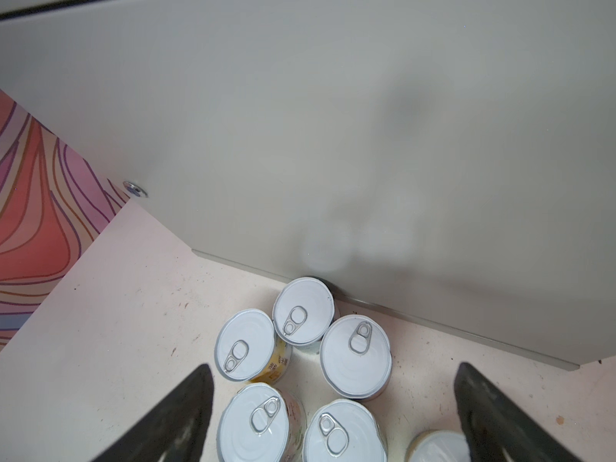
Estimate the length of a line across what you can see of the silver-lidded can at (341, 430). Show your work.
Actual size ≈ 6.9 cm
Edges: (306, 430), (381, 430)
Size in the image = 381 - 306 = 75 px
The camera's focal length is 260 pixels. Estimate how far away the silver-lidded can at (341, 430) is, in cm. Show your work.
Depth = focal length × actual size / size in the image = 260 × 6.9 / 75 = 23.9 cm
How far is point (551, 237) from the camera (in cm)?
13.8
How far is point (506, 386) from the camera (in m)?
0.277
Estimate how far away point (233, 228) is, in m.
0.295
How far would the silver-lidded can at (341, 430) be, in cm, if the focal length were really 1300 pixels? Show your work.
Depth = focal length × actual size / size in the image = 1300 × 6.9 / 75 = 119.6 cm
